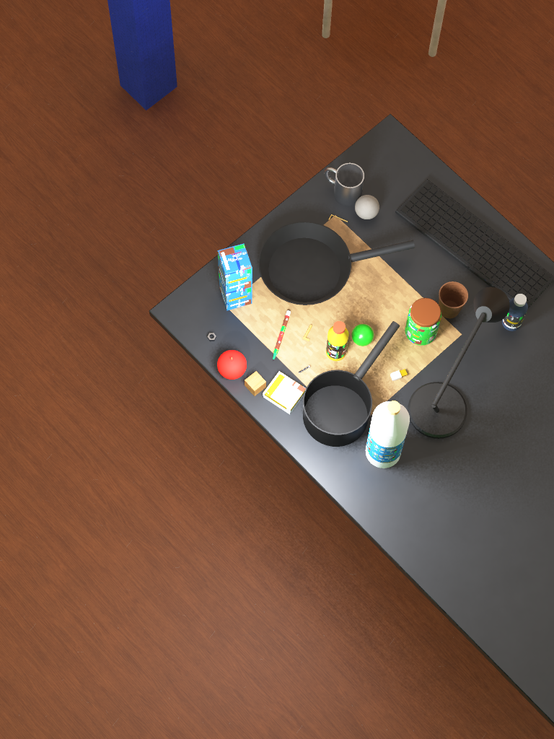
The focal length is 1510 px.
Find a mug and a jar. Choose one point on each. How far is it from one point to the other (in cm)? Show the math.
Mug: at (347, 183), depth: about 403.5 cm
Jar: at (423, 321), depth: about 375.3 cm
Difference across the image: about 41.5 cm
Depth difference = 403.5 - 375.3 = 28.2 cm
Total distance = sqrt(difference across the image^2 + depth difference^2) = sqrt(41.5^2 + 28.2^2) = 50.2 cm
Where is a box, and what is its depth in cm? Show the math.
Pixel: (235, 276)
Edges: (219, 277), (251, 275)
Span in the image = sqrt((251 - 219)^2 + (277 - 275)^2) = 32 px
True span: about 8.2 cm
Depth = focal length * true span / span in the image = 1510 * 8.2 / 32 = 386.9 cm
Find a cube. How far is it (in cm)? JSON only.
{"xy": [255, 383], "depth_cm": 377.9}
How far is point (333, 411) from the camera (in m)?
3.789
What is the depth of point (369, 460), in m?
3.735
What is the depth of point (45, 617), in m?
4.542
